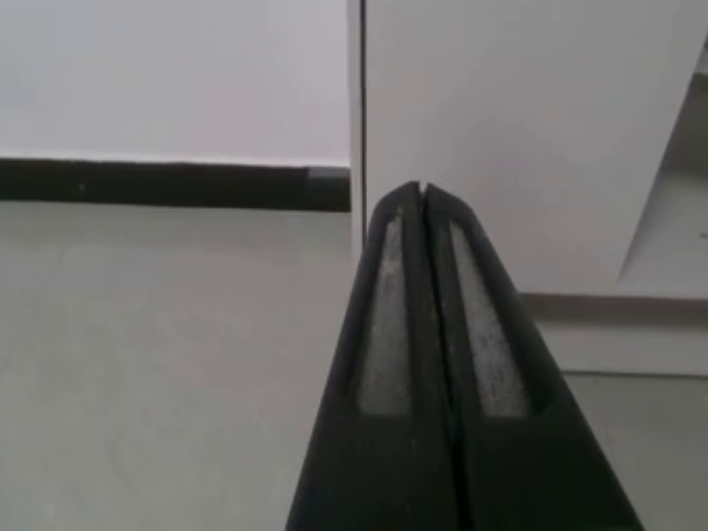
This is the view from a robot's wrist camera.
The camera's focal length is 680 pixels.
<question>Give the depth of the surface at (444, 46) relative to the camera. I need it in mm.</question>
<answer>The depth is 472 millimetres.</answer>
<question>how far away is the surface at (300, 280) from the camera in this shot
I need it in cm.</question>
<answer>Somewhere near 85.7 centimetres.</answer>
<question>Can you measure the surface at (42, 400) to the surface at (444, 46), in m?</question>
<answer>It's about 0.567 metres.</answer>
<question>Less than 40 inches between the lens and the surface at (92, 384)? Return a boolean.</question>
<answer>true</answer>
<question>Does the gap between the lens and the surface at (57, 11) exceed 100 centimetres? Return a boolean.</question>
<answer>false</answer>
